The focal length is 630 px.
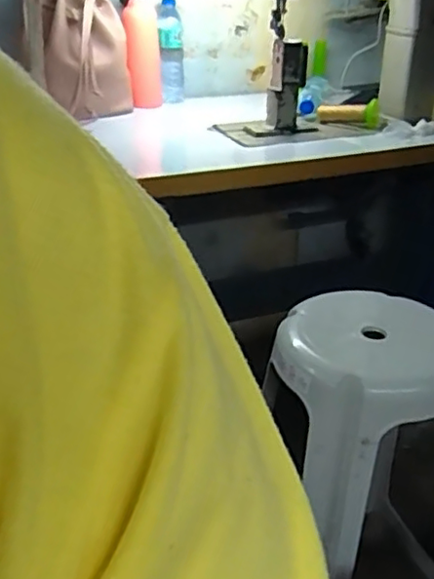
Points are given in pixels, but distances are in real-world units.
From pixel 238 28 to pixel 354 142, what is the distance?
1.747 ft

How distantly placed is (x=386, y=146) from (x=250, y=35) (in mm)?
563

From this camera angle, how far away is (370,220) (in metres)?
1.771

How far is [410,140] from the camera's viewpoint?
125.1cm

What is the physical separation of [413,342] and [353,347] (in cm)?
8.9

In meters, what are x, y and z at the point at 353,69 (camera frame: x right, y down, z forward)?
(0.354, -0.568, 1.599)

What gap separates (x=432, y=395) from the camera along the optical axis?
0.828 m

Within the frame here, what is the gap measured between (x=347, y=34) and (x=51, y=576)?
1672 millimetres

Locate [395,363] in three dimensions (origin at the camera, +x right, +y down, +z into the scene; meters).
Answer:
(0.246, 0.100, 0.858)

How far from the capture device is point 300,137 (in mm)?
1268

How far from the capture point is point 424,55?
1.371 metres

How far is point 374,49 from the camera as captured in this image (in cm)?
150.3

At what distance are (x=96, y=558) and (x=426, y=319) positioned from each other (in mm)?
922

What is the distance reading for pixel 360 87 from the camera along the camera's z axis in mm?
1600

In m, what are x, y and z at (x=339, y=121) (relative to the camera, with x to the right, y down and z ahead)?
(0.267, -0.363, 1.341)

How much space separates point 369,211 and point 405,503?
0.790 m

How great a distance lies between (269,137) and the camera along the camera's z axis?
126.4cm

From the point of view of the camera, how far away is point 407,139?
125.0 cm
